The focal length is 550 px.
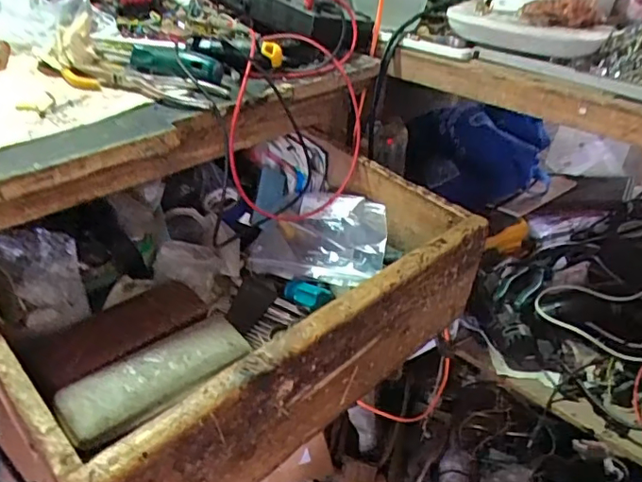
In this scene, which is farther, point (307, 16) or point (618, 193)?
point (618, 193)

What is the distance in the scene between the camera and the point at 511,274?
2.661ft

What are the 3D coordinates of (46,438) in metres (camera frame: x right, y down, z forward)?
(-0.159, 0.114, 0.319)

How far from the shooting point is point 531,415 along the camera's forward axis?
0.939 metres

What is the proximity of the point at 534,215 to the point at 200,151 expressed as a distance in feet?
2.025

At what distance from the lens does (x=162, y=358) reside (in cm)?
43.9

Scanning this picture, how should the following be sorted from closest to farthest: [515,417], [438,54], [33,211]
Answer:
[33,211] → [438,54] → [515,417]

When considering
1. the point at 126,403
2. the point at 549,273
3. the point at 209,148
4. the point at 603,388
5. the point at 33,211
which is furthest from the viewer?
the point at 549,273

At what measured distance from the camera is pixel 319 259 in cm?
56.5

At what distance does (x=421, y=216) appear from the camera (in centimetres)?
55.9

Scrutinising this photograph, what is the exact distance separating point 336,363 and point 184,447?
135mm

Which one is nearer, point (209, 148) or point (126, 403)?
point (126, 403)

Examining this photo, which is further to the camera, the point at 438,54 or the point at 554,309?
the point at 554,309

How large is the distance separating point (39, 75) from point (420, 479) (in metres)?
0.845

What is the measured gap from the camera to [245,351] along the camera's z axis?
471mm

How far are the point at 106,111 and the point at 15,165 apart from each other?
0.107 m

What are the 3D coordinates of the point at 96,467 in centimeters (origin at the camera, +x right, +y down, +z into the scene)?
(-12.3, 12.4, 30.3)

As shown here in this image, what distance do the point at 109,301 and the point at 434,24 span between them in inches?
18.63

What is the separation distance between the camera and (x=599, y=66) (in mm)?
546

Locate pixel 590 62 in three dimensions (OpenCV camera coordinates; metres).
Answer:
(0.269, -0.178, 0.551)

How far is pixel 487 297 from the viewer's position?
2.551ft

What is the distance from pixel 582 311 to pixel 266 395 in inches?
21.37

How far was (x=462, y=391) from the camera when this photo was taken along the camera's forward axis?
96.0cm
